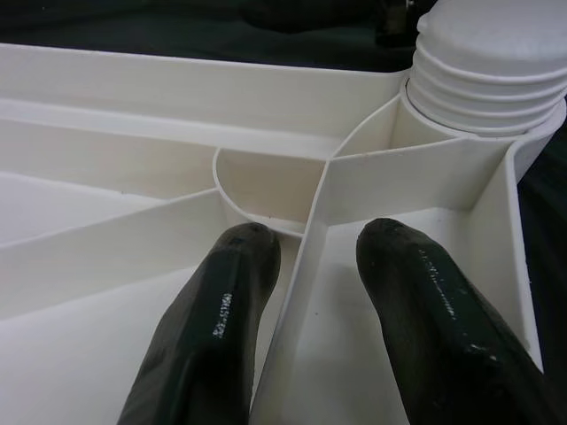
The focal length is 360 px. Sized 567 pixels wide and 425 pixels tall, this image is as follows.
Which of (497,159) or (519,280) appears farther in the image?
(497,159)

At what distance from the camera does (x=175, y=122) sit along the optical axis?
188 millimetres

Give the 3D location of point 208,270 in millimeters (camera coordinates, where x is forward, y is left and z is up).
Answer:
(68, 15, -11)

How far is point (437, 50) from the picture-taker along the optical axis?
0.110 metres

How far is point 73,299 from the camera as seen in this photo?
144 millimetres

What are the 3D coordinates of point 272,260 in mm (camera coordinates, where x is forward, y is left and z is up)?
(90, 4, -12)

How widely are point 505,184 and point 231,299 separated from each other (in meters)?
0.093

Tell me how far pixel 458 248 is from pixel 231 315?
9.5 cm

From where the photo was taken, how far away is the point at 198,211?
4.95 inches

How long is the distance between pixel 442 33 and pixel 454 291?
0.272 feet

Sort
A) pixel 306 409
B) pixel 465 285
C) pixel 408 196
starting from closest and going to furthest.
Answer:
pixel 465 285, pixel 306 409, pixel 408 196

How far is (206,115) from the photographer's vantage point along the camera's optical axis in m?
0.184

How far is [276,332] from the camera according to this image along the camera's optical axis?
0.090 m

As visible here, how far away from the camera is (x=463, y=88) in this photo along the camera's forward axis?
0.359 ft

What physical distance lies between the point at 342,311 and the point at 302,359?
1.9 cm

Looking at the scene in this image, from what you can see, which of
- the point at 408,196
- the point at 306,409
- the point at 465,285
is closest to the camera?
the point at 465,285

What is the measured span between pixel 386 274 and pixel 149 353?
0.050 m

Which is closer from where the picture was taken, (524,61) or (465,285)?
(465,285)

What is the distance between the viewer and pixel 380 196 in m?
0.127

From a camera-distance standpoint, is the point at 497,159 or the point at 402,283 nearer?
the point at 402,283

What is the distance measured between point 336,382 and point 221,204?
0.219 ft

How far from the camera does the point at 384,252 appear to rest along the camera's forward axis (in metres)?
0.081

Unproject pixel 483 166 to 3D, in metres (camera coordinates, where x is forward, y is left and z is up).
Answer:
(0.119, -0.065, 0.015)
